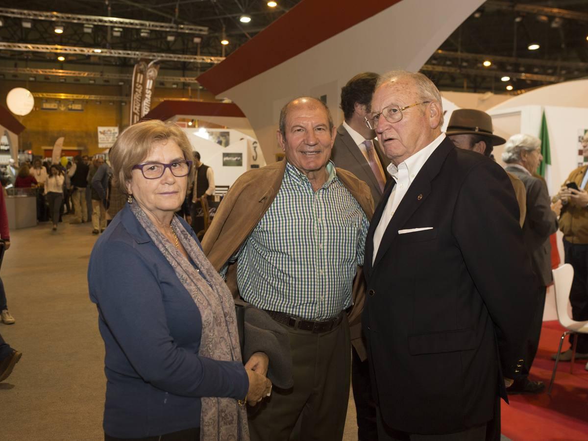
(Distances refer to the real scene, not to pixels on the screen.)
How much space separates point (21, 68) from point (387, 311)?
2587cm

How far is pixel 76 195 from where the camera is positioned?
50.0 feet

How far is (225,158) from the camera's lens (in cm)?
1213

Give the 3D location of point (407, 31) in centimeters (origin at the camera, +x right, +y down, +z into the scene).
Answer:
(68, -114, 323)

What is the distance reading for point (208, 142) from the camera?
12.1 m

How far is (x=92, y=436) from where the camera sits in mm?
3082

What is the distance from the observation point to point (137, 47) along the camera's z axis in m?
24.6

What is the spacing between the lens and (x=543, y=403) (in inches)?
143

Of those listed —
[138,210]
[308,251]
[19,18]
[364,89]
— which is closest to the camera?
[138,210]

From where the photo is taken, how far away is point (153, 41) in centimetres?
2452

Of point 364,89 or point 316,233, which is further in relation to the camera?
point 364,89

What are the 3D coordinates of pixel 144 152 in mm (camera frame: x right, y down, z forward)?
(-419, -191, 1520)

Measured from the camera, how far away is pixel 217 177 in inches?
479

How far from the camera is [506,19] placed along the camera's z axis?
1871 cm

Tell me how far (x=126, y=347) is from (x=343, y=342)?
1.07 m

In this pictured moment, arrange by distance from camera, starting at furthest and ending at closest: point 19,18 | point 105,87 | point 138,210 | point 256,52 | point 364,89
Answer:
point 105,87 > point 19,18 > point 256,52 > point 364,89 > point 138,210

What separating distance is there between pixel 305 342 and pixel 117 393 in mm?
791

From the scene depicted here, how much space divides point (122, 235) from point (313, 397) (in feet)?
3.60

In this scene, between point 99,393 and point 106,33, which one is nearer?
point 99,393

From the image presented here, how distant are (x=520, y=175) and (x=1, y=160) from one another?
64.7ft

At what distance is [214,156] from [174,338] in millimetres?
10922

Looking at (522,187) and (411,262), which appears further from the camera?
(522,187)

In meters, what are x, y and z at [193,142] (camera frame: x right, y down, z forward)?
(-2.23, -1.73, 12.03)
